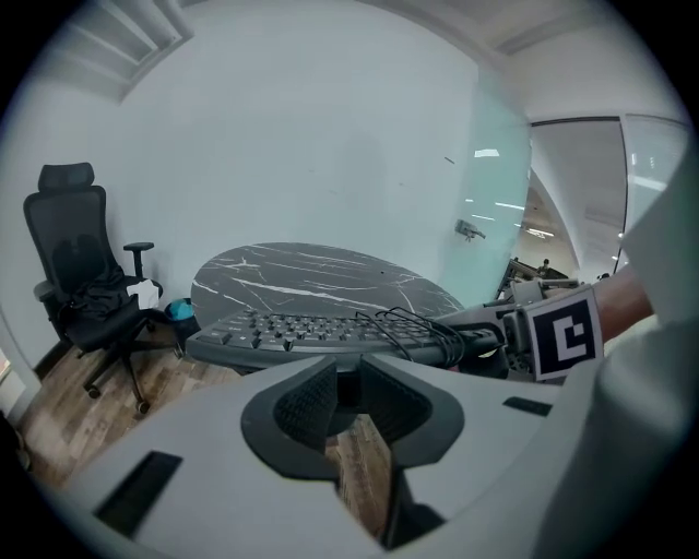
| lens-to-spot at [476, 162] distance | 31.9 in |
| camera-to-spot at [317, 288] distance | 14.9 in |
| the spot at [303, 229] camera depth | 31.9 in |
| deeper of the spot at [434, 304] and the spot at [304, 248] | The spot at [304, 248] |
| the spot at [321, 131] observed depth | 25.5 in |
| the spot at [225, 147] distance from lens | 22.8 in |
